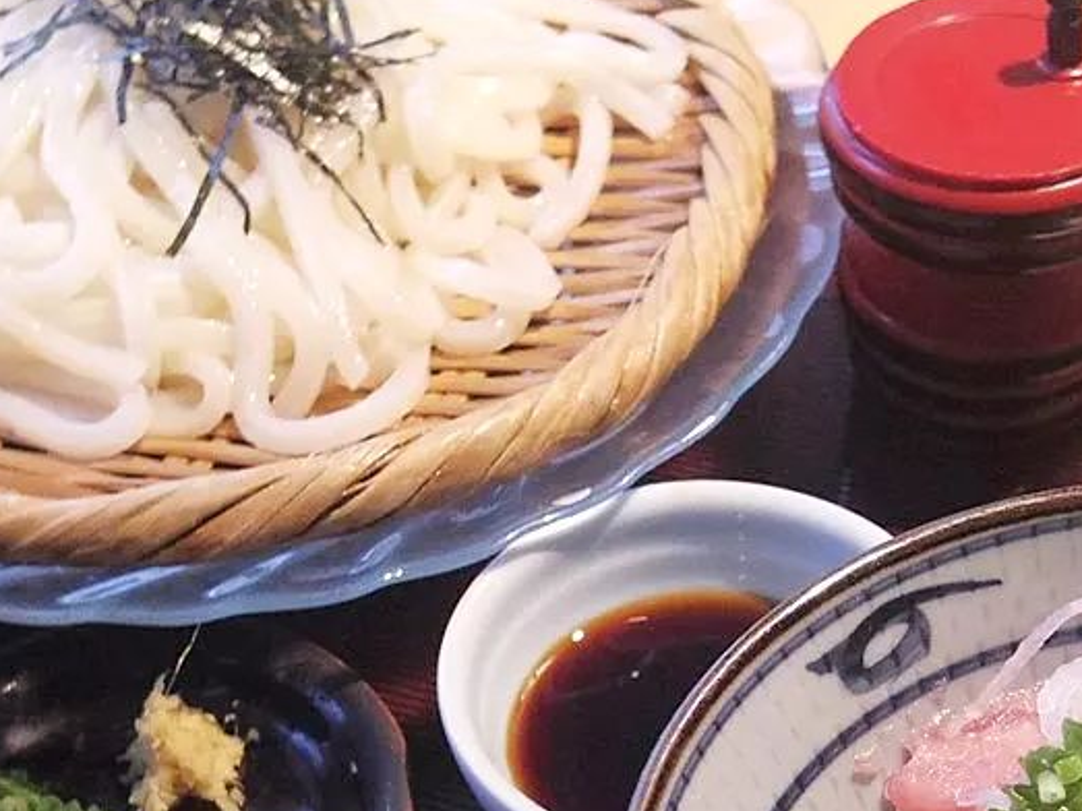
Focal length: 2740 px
Q1. How far does the small black dish at x=81, y=756 sit from the small white bowl of soy sauce at x=615, y=646?
A. 4.4 cm B. 8.9 cm C. 2.2 cm
A1. B.

Q2. What distance separates point x=34, y=269 from the camera?
A. 47.8 cm B. 71.6 cm
A2. A.

Q3. What's the distance from my viewpoint to the red lacquer spice shaker at x=994, y=191?
A. 90.5 cm B. 43.3 cm
A3. B.

